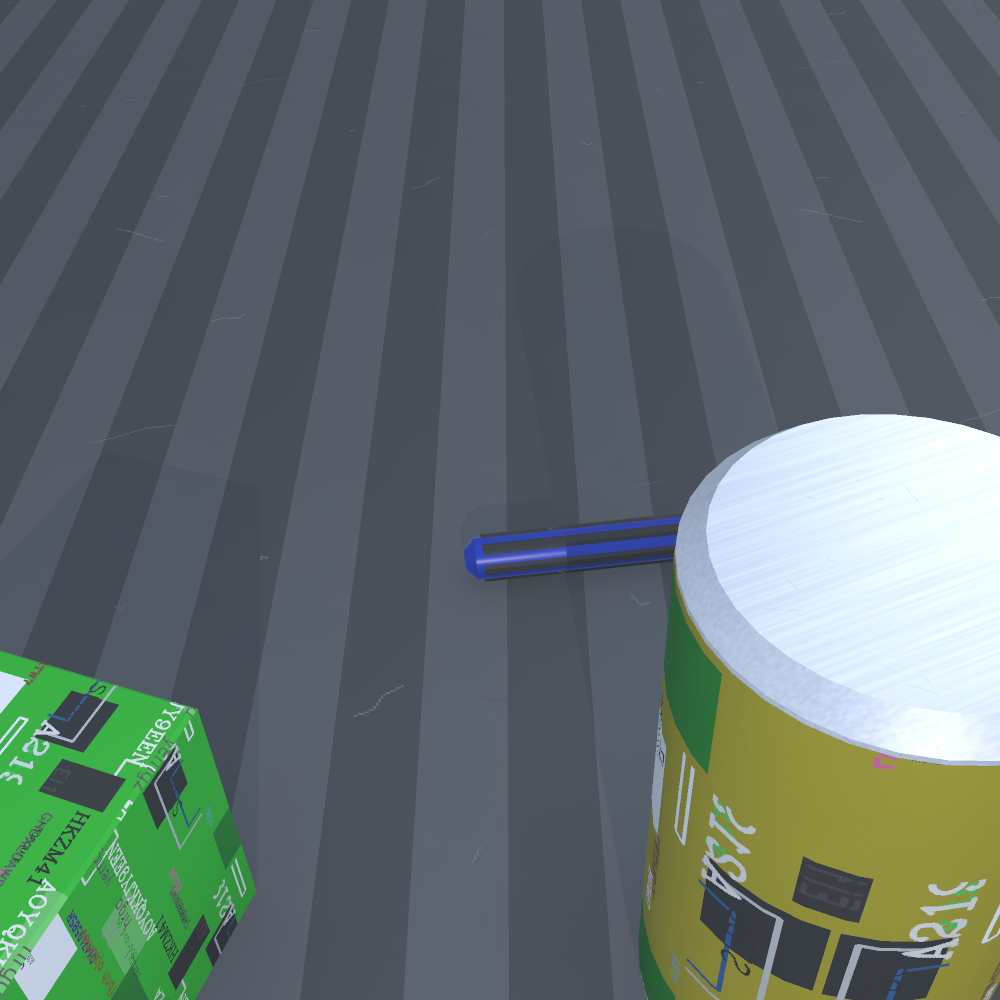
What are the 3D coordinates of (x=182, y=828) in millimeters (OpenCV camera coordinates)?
(-59, 62, 223)

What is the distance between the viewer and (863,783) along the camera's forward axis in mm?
149

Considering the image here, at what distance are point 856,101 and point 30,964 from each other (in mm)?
507

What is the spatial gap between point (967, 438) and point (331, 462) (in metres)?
0.227

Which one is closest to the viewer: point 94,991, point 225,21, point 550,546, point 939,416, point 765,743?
point 765,743

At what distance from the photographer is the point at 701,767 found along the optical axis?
0.568ft

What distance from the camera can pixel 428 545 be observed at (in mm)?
342

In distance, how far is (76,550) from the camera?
345mm

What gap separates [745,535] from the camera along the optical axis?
0.546ft

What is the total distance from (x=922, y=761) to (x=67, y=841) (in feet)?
0.449

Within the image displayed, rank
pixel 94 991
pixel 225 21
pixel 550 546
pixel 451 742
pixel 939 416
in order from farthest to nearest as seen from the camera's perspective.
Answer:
pixel 225 21, pixel 939 416, pixel 550 546, pixel 451 742, pixel 94 991

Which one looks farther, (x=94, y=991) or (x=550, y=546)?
(x=550, y=546)

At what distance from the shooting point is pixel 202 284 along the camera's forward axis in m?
0.451

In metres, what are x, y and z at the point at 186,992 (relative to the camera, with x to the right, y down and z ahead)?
(-0.063, 0.099, 0.240)

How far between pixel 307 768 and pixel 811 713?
0.167 meters

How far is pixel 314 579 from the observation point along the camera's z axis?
0.333m

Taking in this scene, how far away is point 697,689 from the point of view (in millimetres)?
166

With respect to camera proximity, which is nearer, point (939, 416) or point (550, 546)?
point (550, 546)

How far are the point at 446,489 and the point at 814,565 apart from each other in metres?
0.207

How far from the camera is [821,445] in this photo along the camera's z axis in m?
0.180

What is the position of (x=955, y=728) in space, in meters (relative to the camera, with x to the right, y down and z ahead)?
(0.054, 0.027, 0.143)

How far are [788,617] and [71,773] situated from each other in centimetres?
12.9
